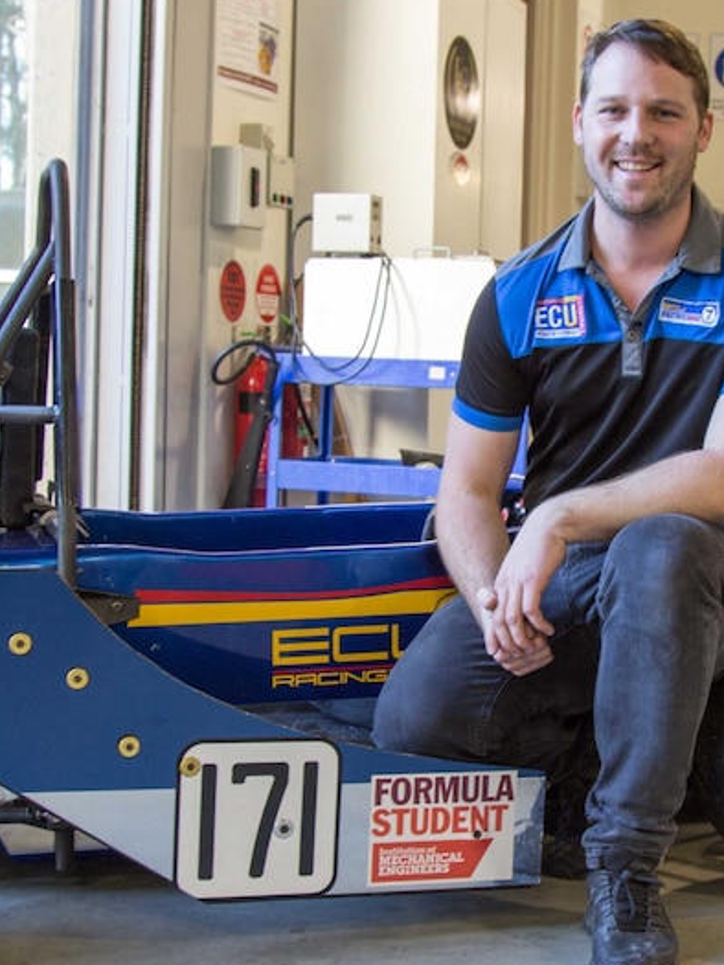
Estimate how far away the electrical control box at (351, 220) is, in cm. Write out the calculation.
Edges: (311, 224), (382, 224)
Actual span ≈ 24.1 cm
Span in the image = 382 − 311 = 71 px
Focal length ≈ 1670 px
Depth = focal length × actual span / span in the image = 1670 × 24.1 / 71 = 566.9 cm
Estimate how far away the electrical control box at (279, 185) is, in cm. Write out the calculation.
Edges: (282, 155), (280, 208)
Actual span ≈ 18.4 cm
Span in the image = √((282 − 280)² + (208 − 155)²) = 53 px
Depth = focal length × actual span / span in the image = 1670 × 18.4 / 53 = 579.8 cm
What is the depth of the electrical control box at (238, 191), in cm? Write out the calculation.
Edges: (238, 144), (238, 228)
Actual span ≈ 27.4 cm
Span in the image = 228 − 144 = 84 px
Depth = focal length × actual span / span in the image = 1670 × 27.4 / 84 = 544.7 cm
